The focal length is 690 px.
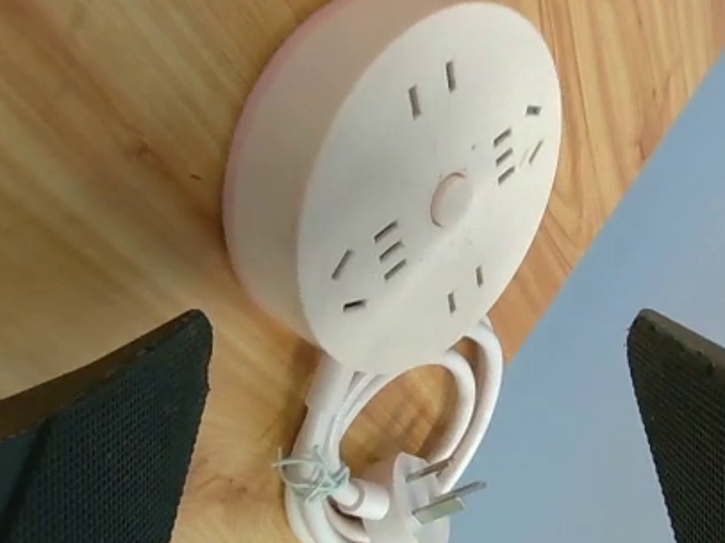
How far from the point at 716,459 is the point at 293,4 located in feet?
0.412

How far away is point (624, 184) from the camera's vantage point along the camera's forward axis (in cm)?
32.0

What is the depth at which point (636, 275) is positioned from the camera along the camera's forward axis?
1.202 ft

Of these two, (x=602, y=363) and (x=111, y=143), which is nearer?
(x=111, y=143)

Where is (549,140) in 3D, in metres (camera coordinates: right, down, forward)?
(0.055, -0.039, 0.199)

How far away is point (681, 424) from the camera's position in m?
0.116

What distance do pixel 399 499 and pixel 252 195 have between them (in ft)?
0.431

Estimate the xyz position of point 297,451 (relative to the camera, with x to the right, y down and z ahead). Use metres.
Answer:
(-0.019, 0.054, 0.213)

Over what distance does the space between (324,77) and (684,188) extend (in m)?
0.300

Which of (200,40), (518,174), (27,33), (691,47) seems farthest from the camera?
(691,47)

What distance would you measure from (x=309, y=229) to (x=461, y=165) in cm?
4.8

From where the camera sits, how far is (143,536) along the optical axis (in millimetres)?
118

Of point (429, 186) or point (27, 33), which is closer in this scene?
point (27, 33)

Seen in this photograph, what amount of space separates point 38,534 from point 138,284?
0.257ft

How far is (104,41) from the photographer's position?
0.132m

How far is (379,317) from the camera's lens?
6.93 inches

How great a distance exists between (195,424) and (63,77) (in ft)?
0.231

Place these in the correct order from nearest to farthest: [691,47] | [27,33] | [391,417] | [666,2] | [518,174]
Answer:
[27,33]
[518,174]
[391,417]
[666,2]
[691,47]

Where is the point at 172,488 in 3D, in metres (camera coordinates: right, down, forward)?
(-0.034, 0.039, 0.131)

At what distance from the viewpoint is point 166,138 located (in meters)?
0.149

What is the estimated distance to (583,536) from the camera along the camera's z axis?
12.71 inches

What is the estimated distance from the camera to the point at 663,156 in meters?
0.391

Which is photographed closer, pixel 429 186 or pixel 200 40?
pixel 200 40
